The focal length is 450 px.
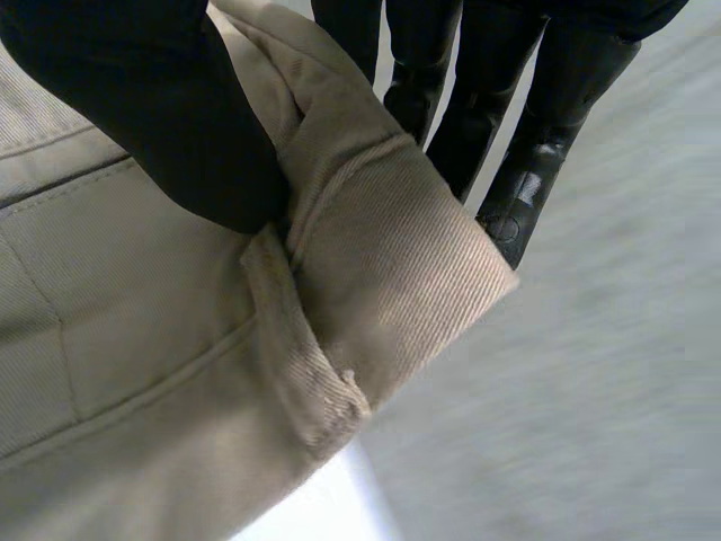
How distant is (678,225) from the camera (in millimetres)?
516

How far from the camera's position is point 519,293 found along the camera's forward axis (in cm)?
57.9

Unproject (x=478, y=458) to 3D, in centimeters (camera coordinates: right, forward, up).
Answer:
(15.7, 57.1, -24.7)

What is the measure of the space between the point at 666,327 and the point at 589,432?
5.94 inches

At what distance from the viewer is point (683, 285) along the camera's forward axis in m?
0.51

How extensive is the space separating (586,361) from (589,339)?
26 mm

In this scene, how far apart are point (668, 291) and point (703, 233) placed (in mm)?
76

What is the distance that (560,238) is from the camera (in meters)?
0.57

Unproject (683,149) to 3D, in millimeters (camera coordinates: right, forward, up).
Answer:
(391, 525, 141)

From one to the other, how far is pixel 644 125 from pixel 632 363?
11.51 inches

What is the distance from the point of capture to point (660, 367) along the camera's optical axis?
504mm

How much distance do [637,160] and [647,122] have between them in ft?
0.16

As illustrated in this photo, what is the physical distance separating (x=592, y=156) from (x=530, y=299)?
20.0cm

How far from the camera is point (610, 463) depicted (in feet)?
1.68

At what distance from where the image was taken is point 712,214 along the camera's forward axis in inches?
19.86

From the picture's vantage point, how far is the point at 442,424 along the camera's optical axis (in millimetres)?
597

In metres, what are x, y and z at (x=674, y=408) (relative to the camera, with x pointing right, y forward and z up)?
(0.357, 0.493, -0.159)

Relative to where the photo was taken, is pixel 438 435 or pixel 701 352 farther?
pixel 438 435

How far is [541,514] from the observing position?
20.95 inches
